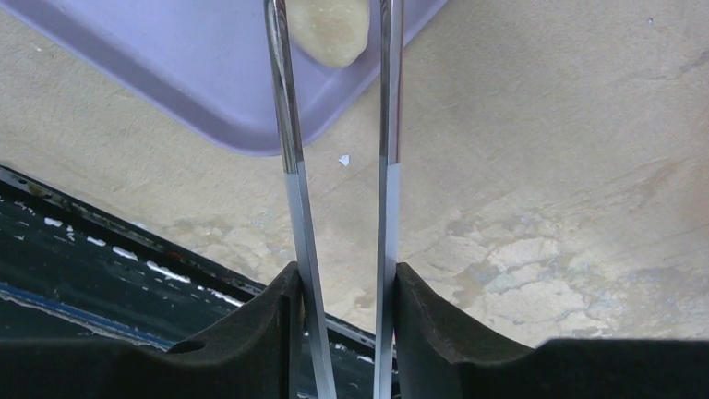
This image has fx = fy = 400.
| required lateral move for the lilac tray at [181, 48] | Left |
| fingertip plane to the lilac tray at [181, 48] | 0.066 m |
